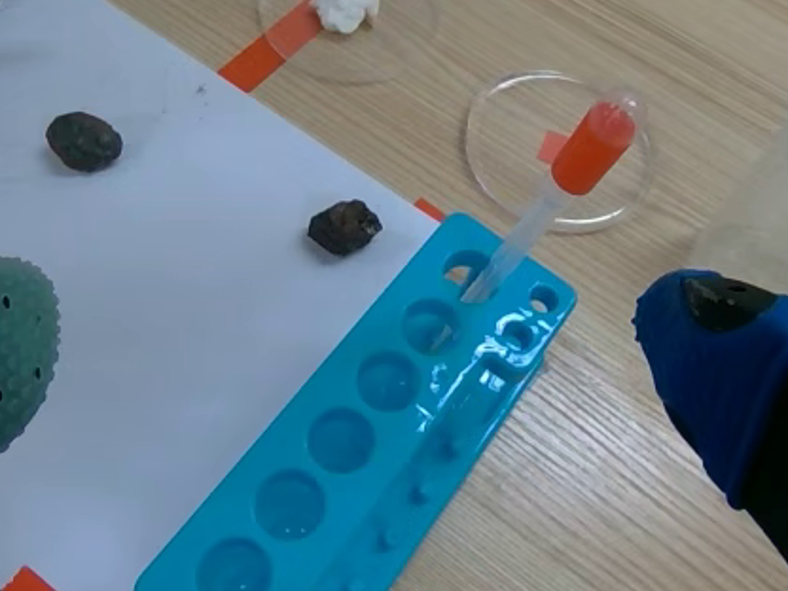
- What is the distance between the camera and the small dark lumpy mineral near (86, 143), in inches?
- 11.9in
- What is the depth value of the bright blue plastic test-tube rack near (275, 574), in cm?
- 18.7cm
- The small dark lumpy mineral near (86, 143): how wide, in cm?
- 2.7cm
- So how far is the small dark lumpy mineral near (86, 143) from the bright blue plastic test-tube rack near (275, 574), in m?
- 0.201m
